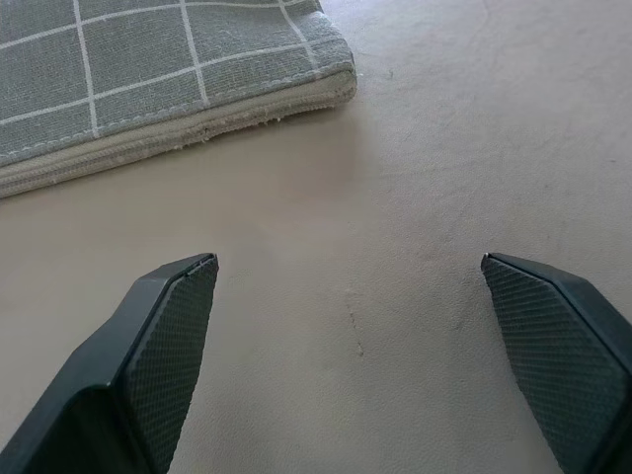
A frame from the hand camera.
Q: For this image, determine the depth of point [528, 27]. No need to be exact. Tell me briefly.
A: It's 0.15 meters away.
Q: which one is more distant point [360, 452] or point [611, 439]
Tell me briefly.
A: Looks like point [360, 452].
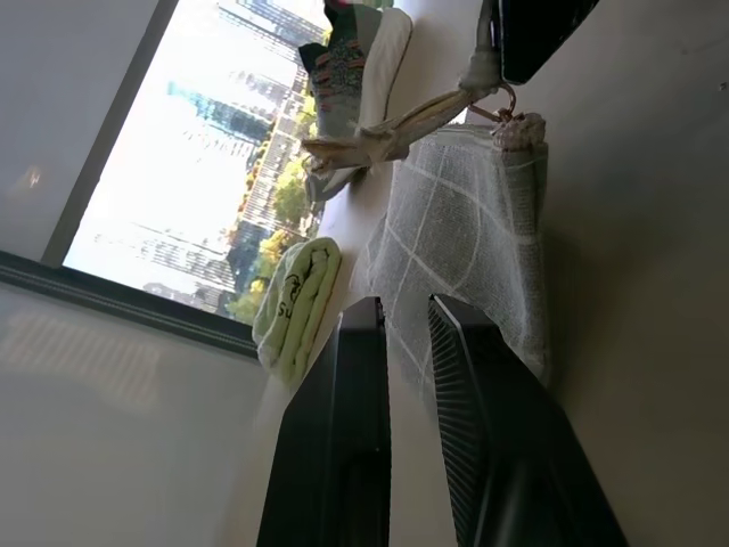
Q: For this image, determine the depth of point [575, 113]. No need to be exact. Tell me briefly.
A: It's 0.17 meters away.
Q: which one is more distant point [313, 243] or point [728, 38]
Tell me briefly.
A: Looks like point [313, 243].
